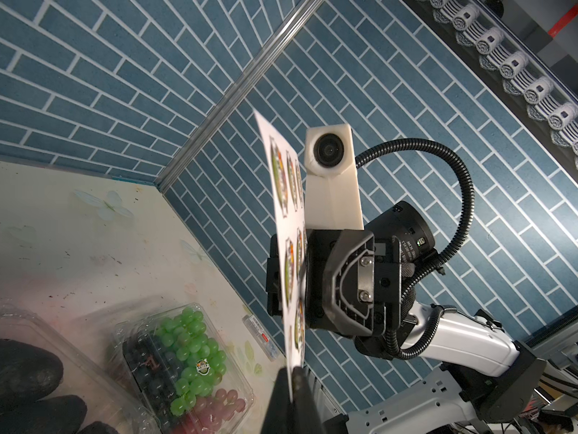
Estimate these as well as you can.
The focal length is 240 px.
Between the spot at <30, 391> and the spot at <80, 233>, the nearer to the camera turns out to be the spot at <30, 391>.
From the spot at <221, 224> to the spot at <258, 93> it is 37cm.
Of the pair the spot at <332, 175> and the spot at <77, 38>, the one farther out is the spot at <77, 38>.
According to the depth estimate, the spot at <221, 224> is 76cm from the camera.
